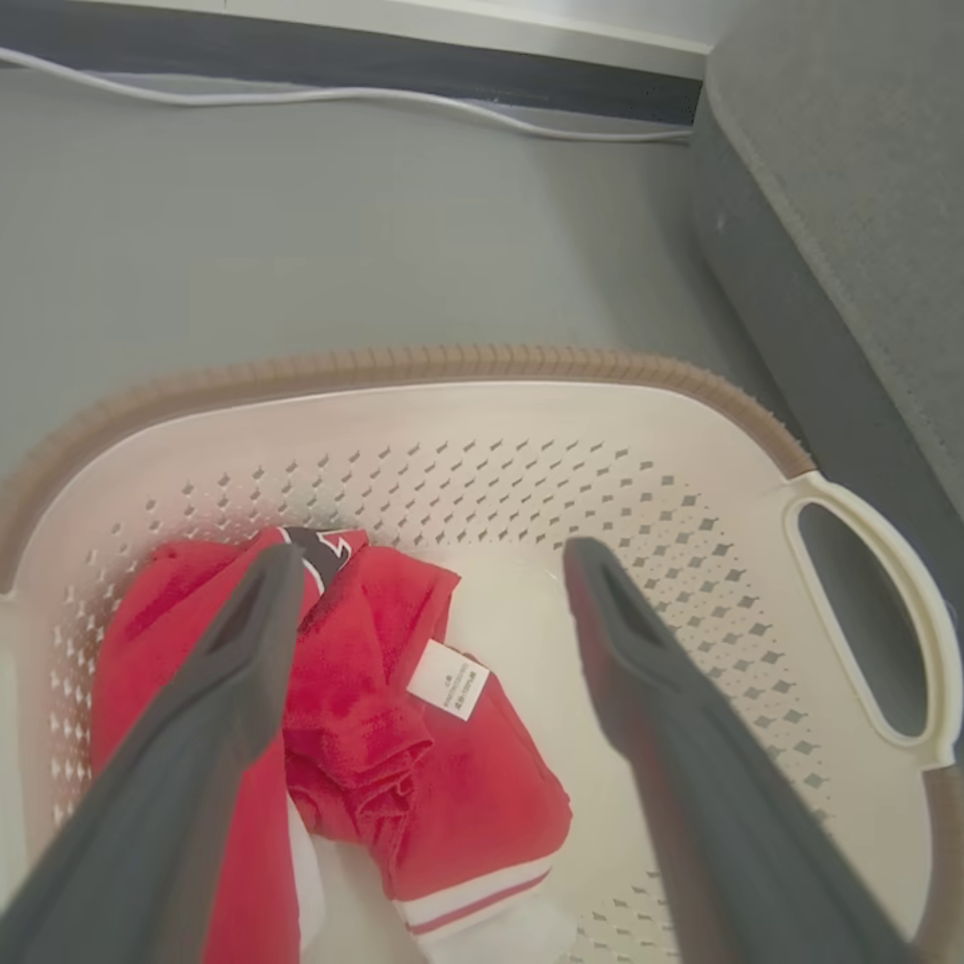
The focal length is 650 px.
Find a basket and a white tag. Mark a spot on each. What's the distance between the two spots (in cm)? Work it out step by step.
Basket: at (484, 453), depth ≈ 28.4 cm
White tag: at (449, 680), depth ≈ 26.2 cm
Difference across the image ≈ 9.5 cm
Depth difference = 28.4 - 26.2 = 2.2 cm
Total distance = √(difference across the image² + depth difference²) = √(9.5² + 2.2²) = 9.8 cm
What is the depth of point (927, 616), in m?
0.210
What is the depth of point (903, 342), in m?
0.340
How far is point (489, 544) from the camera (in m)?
0.349
